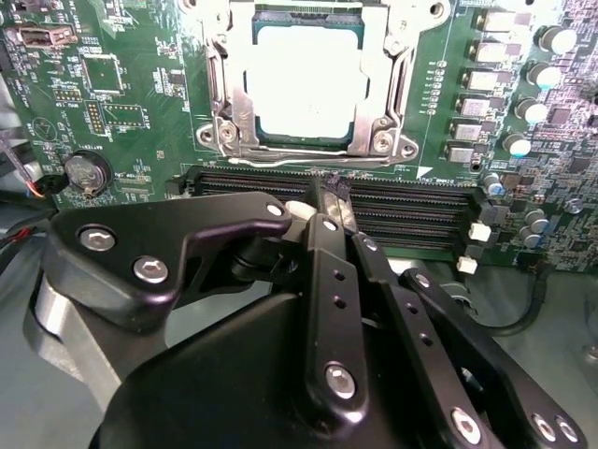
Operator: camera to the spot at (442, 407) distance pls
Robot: approximately 2.6 inches
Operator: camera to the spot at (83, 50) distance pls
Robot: approximately 6.3 inches
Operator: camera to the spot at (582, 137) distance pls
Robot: approximately 6.1 inches
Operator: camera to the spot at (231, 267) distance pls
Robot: approximately 4.3 inches
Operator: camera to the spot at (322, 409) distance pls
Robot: approximately 2.3 inches
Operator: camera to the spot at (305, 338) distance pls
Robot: approximately 2.8 inches
